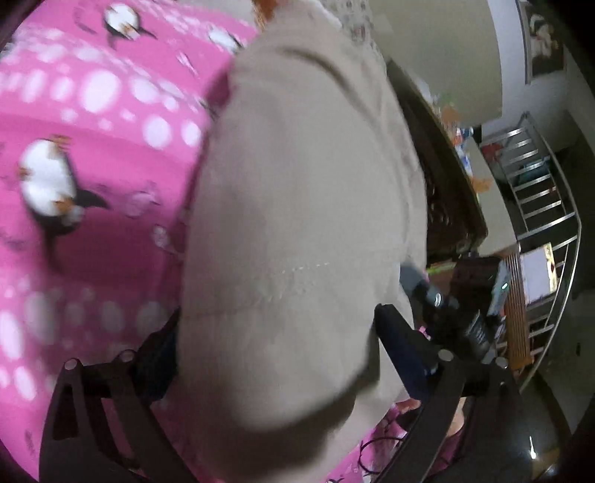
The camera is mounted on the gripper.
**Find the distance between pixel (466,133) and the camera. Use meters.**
I'd estimate 0.868 m.

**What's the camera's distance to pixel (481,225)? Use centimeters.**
Pixel (481,225) sits about 58.9 cm away.

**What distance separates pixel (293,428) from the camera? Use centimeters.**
Looks like 6.6 cm.

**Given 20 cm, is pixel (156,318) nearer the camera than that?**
Yes.

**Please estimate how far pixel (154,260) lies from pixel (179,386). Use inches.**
About 2.2 in, straight-line.

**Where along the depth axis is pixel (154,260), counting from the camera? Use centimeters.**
Estimated at 8.9 cm.

